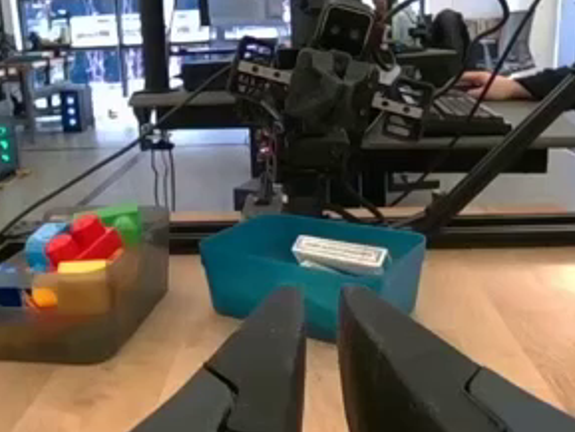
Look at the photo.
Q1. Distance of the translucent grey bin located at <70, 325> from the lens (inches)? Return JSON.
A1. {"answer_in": 20}

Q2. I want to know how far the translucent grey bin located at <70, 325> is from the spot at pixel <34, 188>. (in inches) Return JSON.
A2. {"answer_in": 166}

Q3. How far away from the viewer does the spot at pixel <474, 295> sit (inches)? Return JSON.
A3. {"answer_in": 25}

